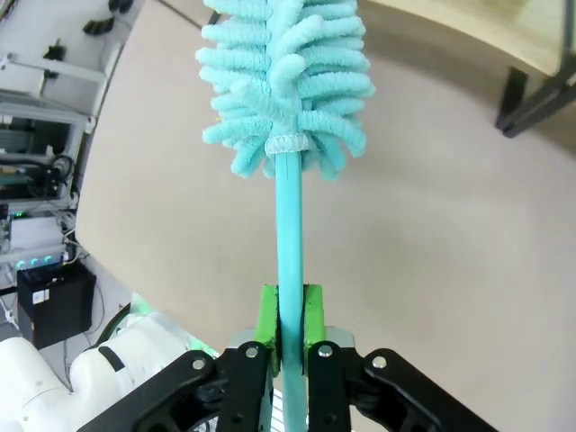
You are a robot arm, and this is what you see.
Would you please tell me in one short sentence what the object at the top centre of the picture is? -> It is a fluffy duster head with soft, finger-like strands.
How far does the camera sit from the teal duster handle @ (x=289, y=226)? -> About 0.120 m
What's the z-distance of pixel (x=438, y=192) from the camera? -> About 0.326 m
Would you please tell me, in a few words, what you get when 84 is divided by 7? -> It is 12.
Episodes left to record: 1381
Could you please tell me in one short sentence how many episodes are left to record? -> There are 1381 episodes left to record.
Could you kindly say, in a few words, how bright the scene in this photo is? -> Brightly lit overall.
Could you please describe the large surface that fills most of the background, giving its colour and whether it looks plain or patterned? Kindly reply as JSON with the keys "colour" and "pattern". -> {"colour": "beige", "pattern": "plain"}
